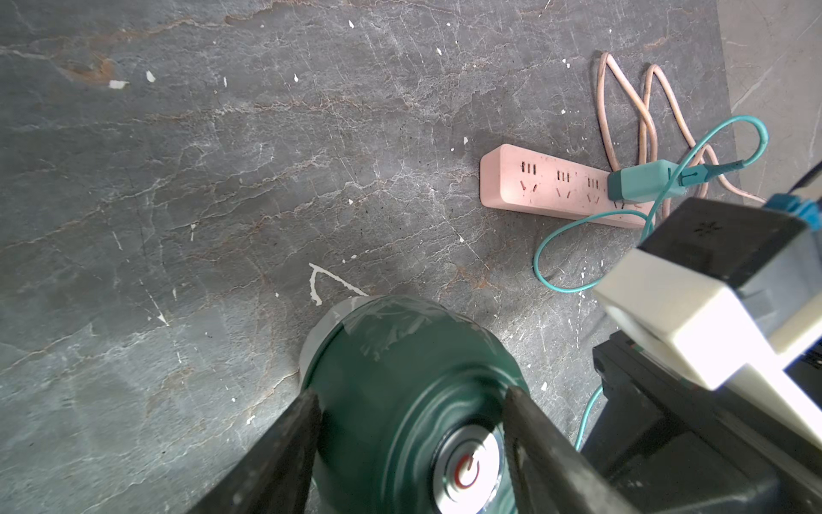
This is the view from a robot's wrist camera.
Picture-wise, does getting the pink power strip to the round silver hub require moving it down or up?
down
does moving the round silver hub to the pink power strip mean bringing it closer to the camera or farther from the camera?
farther
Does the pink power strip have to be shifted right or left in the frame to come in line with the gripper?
left
